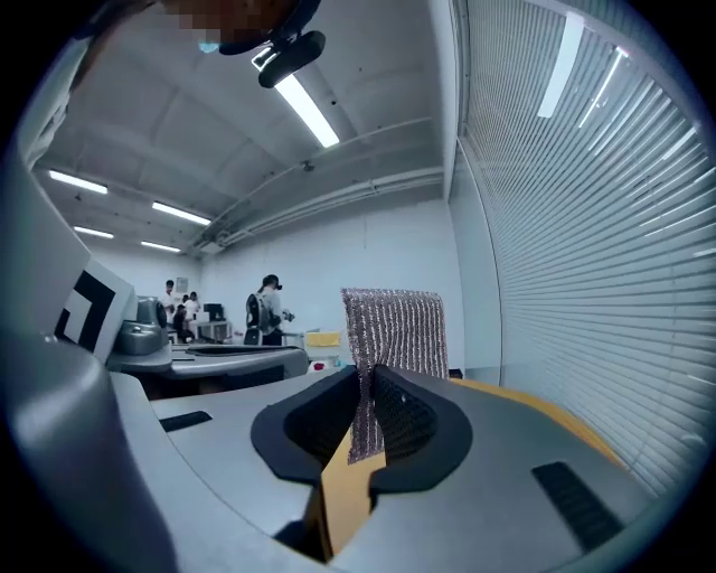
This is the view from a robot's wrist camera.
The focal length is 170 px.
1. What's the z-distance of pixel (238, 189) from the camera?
2.697 meters.
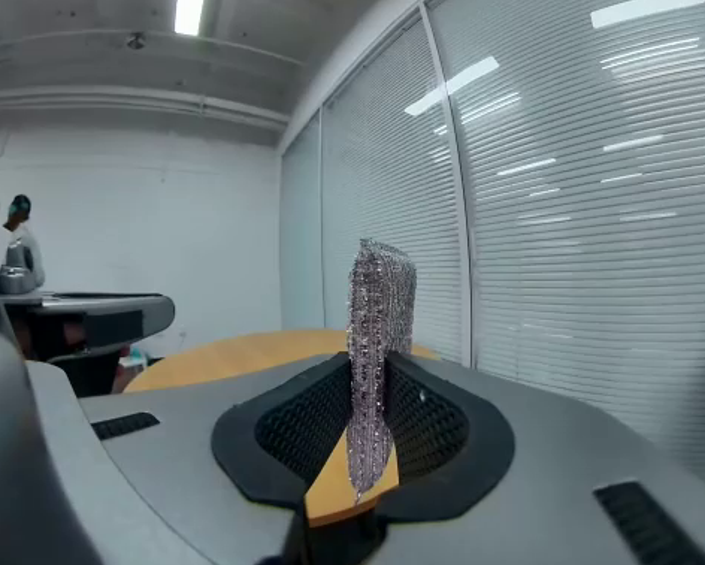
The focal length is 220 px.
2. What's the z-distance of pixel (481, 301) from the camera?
0.620 meters.
